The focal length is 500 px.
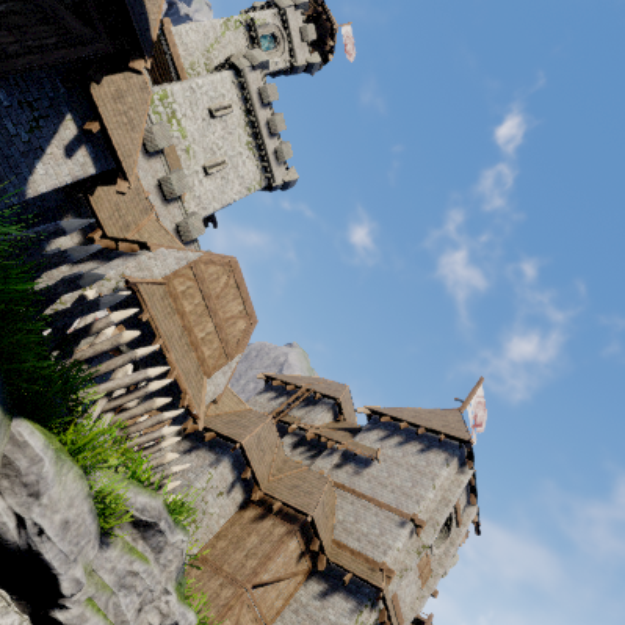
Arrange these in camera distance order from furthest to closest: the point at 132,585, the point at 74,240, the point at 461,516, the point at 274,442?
the point at 461,516 → the point at 274,442 → the point at 74,240 → the point at 132,585

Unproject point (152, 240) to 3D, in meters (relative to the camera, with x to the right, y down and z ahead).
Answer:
(-6.30, -2.84, 21.06)

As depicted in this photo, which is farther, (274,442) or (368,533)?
(274,442)

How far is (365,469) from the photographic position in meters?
26.7

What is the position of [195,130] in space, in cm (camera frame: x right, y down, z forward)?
(-899, -1420, 4112)

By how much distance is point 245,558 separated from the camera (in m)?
20.3

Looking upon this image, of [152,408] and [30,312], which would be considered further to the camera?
[152,408]

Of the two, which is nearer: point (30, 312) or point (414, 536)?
point (30, 312)

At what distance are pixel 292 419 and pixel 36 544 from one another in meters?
24.7

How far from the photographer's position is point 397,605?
74.0 feet

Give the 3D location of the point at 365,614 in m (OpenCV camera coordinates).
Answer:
(2.30, 12.71, 20.48)

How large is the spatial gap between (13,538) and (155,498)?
9.34 feet

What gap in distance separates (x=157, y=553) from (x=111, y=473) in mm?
1996

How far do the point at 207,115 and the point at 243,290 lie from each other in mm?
26381

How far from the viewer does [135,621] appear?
30.6 ft

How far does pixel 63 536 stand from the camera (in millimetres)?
7432

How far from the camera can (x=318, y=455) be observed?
1121 inches

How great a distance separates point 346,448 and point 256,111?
101 feet

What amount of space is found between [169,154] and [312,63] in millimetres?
21272

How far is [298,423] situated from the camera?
100 feet

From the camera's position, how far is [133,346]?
697 inches

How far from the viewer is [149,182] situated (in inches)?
1300

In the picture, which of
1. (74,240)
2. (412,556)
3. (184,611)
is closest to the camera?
(184,611)
